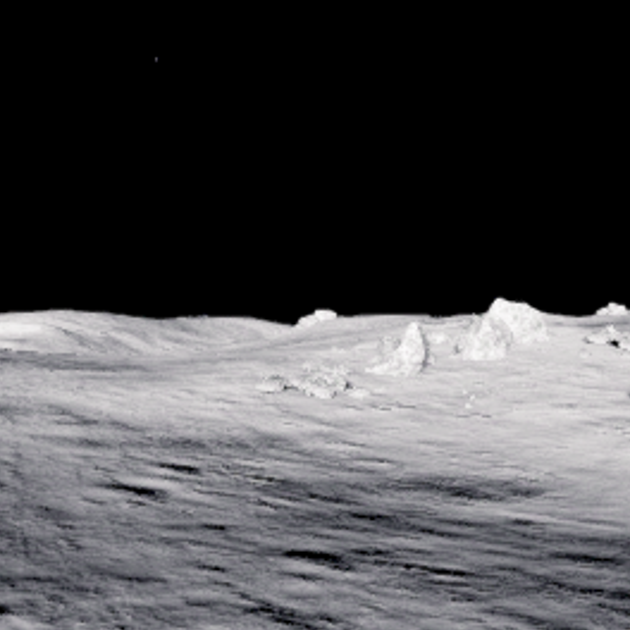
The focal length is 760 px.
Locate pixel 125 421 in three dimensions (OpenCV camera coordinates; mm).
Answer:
(-5824, 3361, 25933)

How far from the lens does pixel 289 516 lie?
15800mm

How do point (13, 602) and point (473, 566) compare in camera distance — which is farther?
point (473, 566)

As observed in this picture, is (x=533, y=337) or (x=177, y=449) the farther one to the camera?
(x=533, y=337)

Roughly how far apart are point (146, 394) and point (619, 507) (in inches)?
714

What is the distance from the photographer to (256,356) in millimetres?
40292

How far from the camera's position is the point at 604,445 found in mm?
25954

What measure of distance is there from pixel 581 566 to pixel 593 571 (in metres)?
0.32

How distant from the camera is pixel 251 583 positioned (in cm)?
1117

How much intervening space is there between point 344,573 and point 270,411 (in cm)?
1730

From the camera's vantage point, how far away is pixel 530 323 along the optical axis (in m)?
39.2

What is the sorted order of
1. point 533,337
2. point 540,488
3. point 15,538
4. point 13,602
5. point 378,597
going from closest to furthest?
point 13,602, point 378,597, point 15,538, point 540,488, point 533,337

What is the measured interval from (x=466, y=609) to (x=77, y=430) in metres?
16.0

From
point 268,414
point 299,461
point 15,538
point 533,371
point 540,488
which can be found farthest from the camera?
point 533,371

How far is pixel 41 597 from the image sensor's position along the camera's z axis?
32.9 feet

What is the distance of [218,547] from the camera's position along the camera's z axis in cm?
1300

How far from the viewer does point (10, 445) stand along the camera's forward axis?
821 inches

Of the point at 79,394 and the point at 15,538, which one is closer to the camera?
the point at 15,538

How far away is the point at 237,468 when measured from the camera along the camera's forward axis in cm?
2054

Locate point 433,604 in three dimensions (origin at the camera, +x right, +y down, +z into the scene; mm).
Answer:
(1706, 3991, 10671)

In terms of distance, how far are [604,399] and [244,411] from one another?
585 inches

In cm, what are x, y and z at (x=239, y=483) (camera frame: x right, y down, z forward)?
(-161, 396, 1883)

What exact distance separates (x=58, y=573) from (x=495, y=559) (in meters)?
7.05
